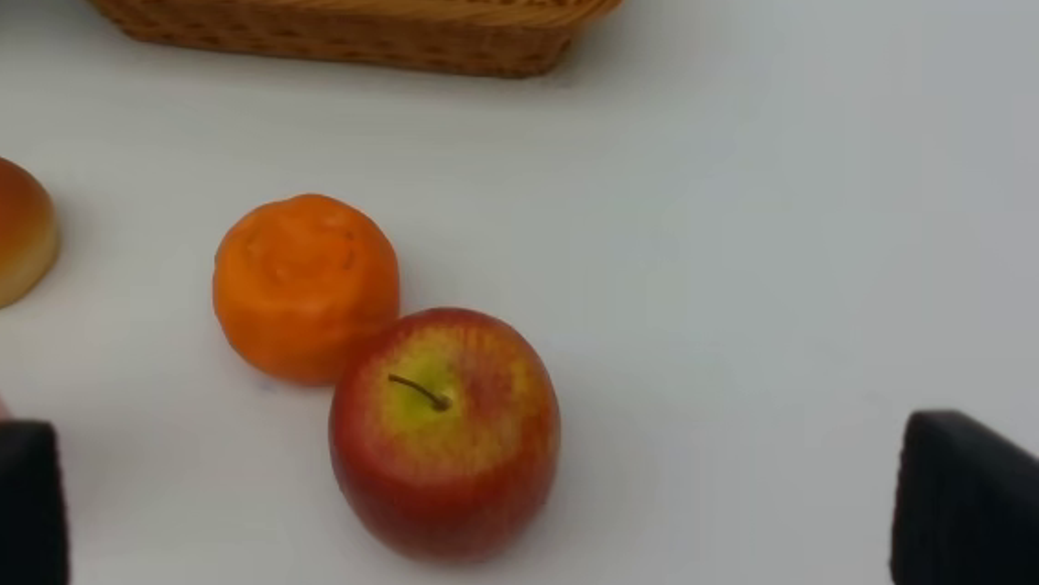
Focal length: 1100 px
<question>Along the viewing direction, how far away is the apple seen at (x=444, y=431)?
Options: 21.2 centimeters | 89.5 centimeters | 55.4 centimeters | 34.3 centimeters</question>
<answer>34.3 centimeters</answer>
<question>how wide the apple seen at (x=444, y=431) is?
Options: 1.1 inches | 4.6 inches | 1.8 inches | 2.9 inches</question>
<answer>2.9 inches</answer>
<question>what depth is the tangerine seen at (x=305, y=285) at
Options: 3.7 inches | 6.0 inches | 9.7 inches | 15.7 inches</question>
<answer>15.7 inches</answer>
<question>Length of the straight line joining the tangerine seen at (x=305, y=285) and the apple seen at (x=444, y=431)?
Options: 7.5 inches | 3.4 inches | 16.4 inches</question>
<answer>3.4 inches</answer>
